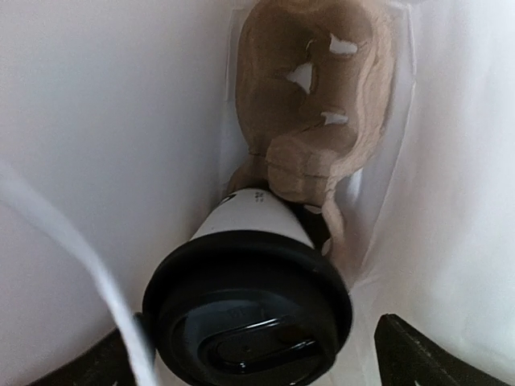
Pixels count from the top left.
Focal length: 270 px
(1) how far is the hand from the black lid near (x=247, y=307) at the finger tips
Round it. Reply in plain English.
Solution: Approximately 0.02 m.
